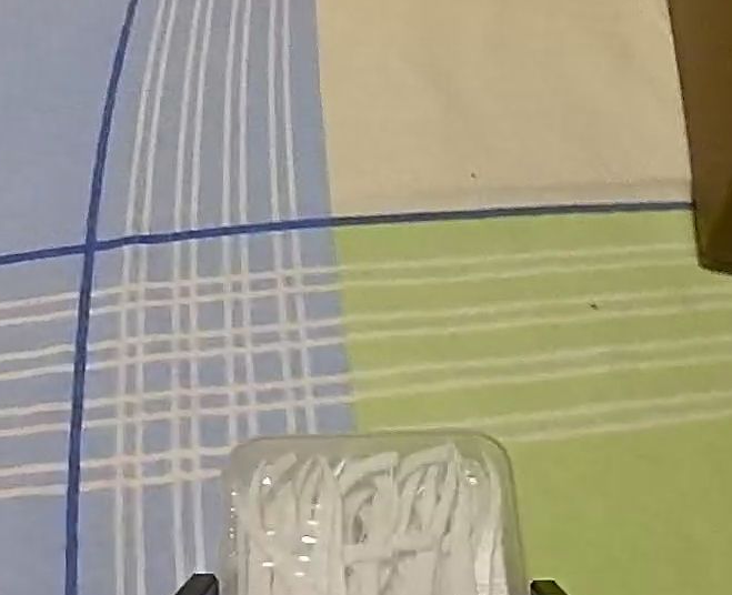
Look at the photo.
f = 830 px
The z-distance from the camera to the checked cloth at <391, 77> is 0.278 m.
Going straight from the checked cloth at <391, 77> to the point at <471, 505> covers 0.175 m.
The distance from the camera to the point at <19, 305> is 0.223 m.
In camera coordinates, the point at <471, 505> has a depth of 0.144 m.
